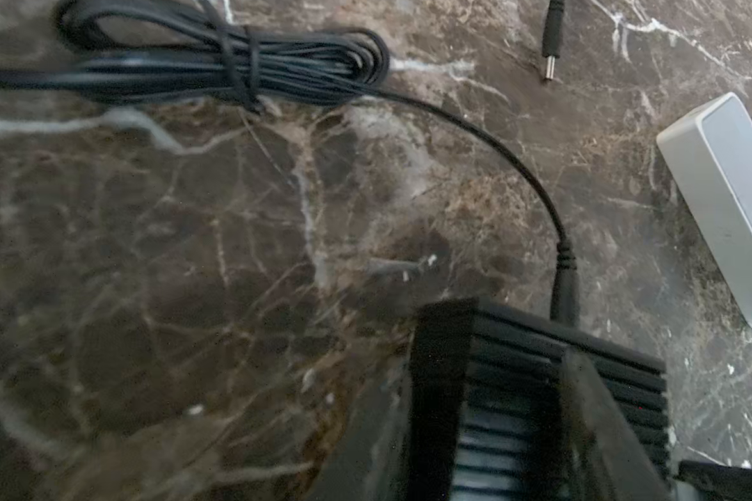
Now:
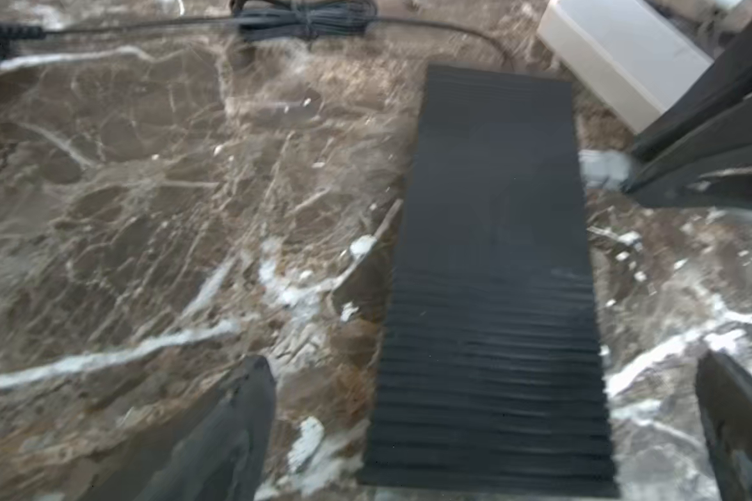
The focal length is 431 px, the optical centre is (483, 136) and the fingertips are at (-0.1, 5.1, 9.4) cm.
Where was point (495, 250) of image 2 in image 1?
out of view
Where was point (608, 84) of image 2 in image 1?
[730, 246]
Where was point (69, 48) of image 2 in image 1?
out of view
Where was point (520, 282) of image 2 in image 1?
out of view
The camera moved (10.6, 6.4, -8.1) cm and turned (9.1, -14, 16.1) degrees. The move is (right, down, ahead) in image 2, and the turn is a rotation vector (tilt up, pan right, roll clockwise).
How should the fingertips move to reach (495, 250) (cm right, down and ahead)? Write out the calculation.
Match in image 1: out of view, so can't triangulate
Depth ≈ 14.5 cm
Right of the camera ≈ 0.4 cm
Down from the camera ≈ 3.6 cm
From the fingertips = (right, down, depth) - fingertips = (0.4, 3.6, 14.5) - (-0.1, 5.1, 9.4) = (0.5, -1.5, 5.1) cm
Between the fingers? no
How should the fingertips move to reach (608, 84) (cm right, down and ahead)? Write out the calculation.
Match in image 1: (730, 246)
Lens distortion: small
Without the rotation = (730, 246) rotated by (-9.1, 14, -16.1) degrees = (954, 243)
Shift in x = 954 - 608 = 346 px
Pixels from centre = 954 - 483 = 471 px
Depth = (focal length · move right - pixels from centre · move ahead) / shift = (431 · 10.6 - 471 · (-8.1)) / 346 = (4568.6 - (-3815.1)) / 346 = 8383.7 / 346 = 24.2 cm
Right of the camera = (x - centre x) · depth / focal length = (608 - 483) · 24.2 / 431 = 7.0 cm
Down from the camera = (y - centre y) · depth / focal length = (84 - 136) · 24.2 / 431 = -2.9 cm
From the fingertips = (right, down, depth) - fingertips = (7.0, -2.9, 24.2) - (-0.1, 5.1, 9.4) = (7.1, -8.0, 14.8) cm
Between the fingers? no
